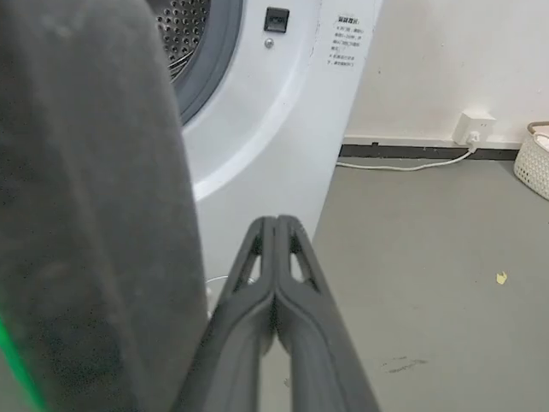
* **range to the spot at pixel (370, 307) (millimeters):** 769
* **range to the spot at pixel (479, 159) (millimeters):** 1298
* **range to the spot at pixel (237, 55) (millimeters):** 409
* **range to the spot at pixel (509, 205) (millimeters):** 1117
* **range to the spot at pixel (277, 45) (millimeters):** 409
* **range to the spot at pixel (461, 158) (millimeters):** 1247
